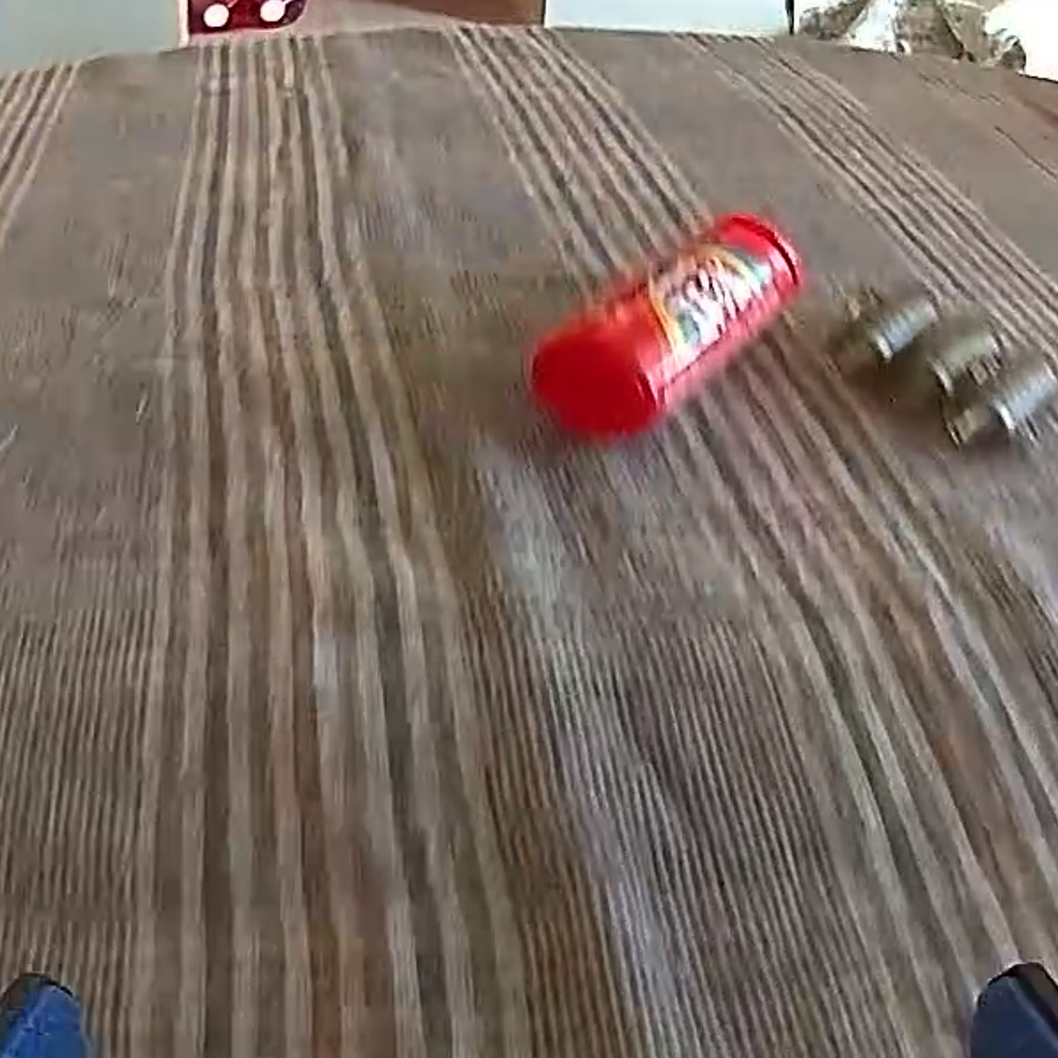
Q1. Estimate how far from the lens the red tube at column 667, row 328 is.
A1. About 25 centimeters.

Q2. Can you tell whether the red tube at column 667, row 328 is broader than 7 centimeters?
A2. Nope.

